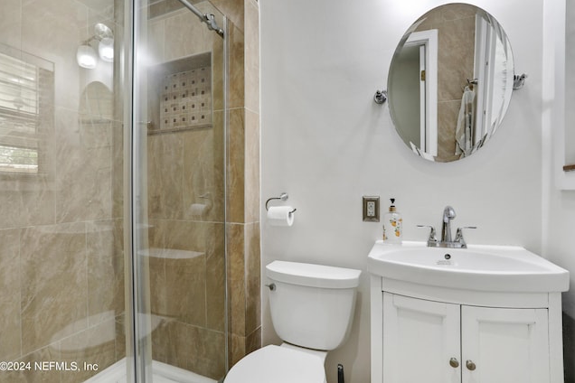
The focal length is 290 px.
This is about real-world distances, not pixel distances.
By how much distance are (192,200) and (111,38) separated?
0.71m

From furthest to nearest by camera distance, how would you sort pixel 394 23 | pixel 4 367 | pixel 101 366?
pixel 394 23 > pixel 101 366 > pixel 4 367

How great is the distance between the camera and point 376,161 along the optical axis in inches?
55.1

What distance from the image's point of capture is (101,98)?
113 cm

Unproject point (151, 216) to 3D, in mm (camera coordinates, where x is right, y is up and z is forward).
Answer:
(-532, -97, 1116)

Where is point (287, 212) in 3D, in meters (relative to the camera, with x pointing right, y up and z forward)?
(0.00, -0.11, 1.44)

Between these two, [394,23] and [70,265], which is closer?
[70,265]

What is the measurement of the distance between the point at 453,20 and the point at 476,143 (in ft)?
1.83

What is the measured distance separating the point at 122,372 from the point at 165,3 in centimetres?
150

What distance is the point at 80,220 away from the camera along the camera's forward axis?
1.11 meters

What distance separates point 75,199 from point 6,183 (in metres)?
0.20

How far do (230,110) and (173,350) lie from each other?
1165mm

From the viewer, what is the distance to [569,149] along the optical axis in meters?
1.04

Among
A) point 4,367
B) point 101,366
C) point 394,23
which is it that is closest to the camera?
point 4,367

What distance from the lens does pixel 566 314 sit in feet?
3.39

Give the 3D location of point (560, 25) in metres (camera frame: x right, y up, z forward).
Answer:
(1.05, 0.64, 1.09)

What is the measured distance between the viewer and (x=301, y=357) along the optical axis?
3.93 ft

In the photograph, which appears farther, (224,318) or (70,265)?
(224,318)

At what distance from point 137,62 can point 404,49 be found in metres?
1.16

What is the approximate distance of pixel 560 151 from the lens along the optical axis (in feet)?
3.56

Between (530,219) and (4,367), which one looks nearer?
(4,367)

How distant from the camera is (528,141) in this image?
1193 mm

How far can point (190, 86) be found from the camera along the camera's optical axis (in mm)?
1274
